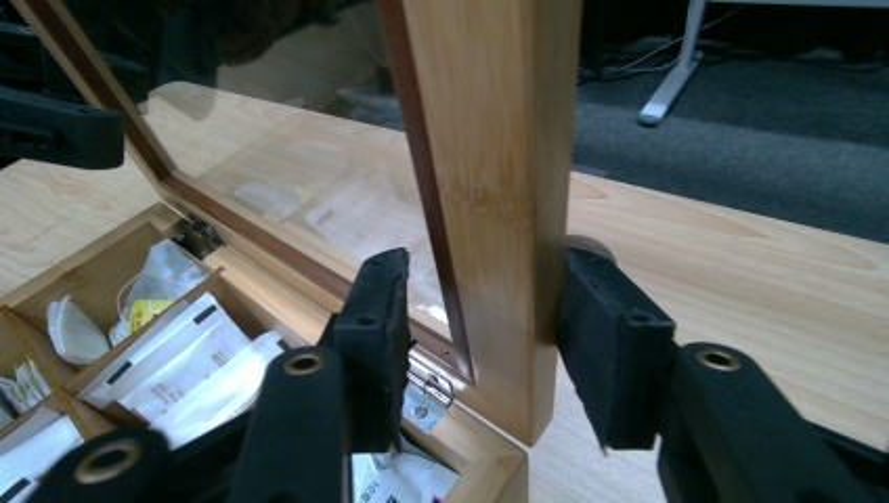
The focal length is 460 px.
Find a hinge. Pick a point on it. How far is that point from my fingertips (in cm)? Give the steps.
Where the fingertips would meet: at (479, 277), depth ≈ 11.2 cm
Hinge: at (430, 388), depth ≈ 14.3 cm
Ahead = object depth - fingertip depth = 14.3 - 11.2 = 3.1 cm
Right of the fingertips ≈ -1.3 cm
Down from the fingertips ≈ 3.7 cm
Total distance = √(ahead² + right² + down²) = √(3.1² + (-1.3)² + 3.7²) = 5.0 cm
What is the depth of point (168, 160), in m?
0.229
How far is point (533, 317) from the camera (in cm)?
8.3
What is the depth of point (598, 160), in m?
1.382
